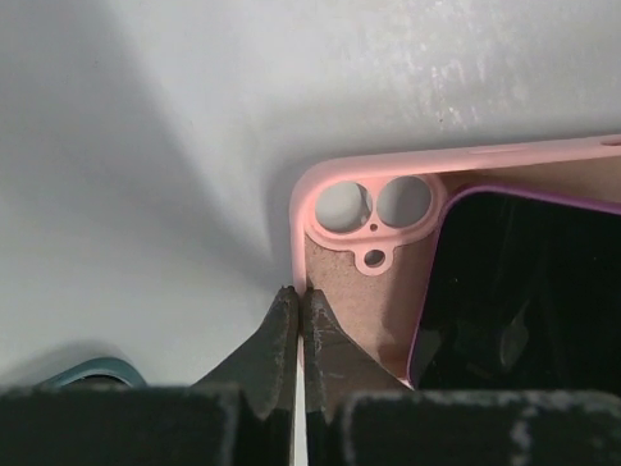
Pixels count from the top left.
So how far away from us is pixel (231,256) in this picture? Somewhere near 0.149 m.
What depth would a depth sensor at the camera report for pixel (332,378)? Looks like 0.081 m.
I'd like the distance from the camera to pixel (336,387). 0.077 m.
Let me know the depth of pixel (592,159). 0.145 m or so.
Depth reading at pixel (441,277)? Somewhere near 0.145 m.
